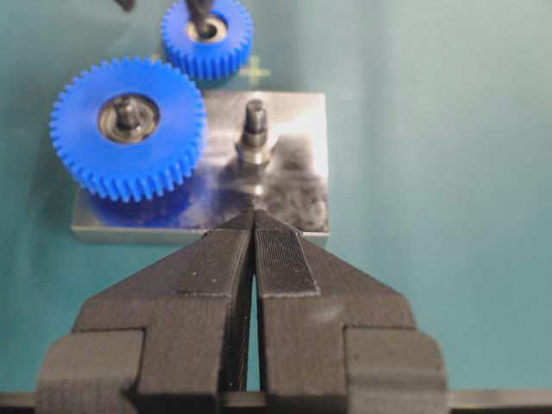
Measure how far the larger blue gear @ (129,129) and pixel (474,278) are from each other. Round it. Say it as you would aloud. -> Twenty-two centimetres.
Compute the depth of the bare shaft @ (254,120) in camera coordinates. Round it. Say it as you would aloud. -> Twenty-seven centimetres.
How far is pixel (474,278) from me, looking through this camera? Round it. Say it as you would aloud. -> Thirty-three centimetres.
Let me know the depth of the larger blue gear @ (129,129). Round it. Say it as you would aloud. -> Twenty-eight centimetres.
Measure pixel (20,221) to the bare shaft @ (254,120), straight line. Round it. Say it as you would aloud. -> Seventeen centimetres.
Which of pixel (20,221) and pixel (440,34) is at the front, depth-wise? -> Pixel (20,221).
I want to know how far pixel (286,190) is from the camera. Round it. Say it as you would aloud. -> Thirty-two centimetres.
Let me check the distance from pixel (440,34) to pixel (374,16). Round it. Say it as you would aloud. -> Five centimetres.
